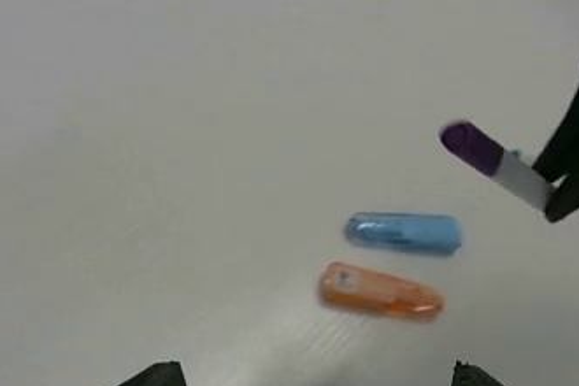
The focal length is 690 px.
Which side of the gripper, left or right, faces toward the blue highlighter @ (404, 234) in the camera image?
right
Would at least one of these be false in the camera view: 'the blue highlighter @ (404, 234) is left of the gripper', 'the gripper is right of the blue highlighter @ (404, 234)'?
yes
